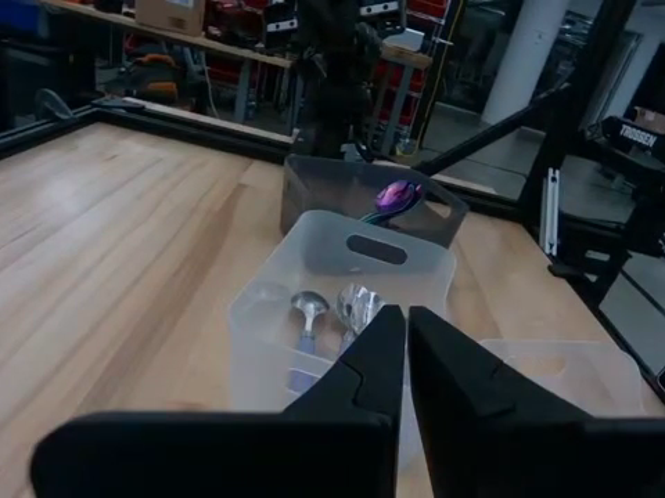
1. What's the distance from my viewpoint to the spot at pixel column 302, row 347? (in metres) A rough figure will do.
About 0.4 metres
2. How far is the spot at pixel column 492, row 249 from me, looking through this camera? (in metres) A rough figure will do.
About 0.6 metres
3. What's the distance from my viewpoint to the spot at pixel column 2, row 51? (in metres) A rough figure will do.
About 2.5 metres
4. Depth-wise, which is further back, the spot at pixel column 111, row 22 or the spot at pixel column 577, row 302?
The spot at pixel column 111, row 22
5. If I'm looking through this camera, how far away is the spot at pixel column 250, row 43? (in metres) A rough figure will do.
About 2.8 metres
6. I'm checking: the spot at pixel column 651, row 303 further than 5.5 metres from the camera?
No
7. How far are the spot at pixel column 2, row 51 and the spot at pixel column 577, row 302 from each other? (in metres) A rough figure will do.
About 3.0 metres
